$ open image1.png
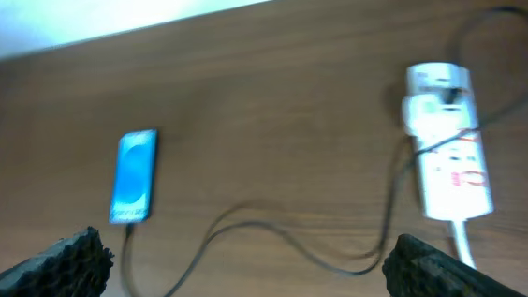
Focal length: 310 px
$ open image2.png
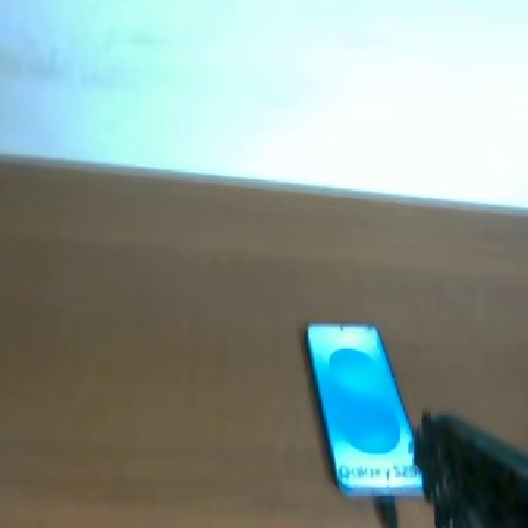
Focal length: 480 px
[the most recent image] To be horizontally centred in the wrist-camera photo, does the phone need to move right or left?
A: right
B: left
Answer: B
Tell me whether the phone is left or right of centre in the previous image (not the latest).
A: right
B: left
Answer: B
